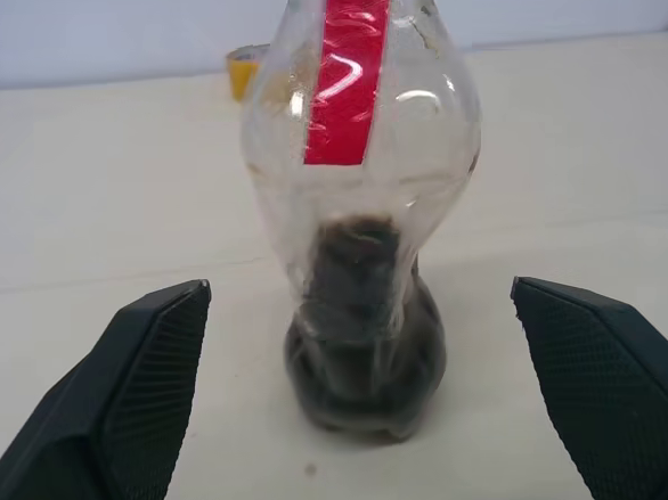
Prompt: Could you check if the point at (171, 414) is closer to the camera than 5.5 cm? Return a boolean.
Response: false

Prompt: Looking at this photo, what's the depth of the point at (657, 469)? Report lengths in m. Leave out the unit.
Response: 0.062

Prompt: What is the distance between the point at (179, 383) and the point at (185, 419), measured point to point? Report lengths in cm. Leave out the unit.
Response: 0.8

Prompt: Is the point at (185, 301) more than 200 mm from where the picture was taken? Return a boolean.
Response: false

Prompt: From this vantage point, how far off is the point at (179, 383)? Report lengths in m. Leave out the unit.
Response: 0.079

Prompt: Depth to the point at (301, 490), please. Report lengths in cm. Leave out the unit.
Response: 12.8

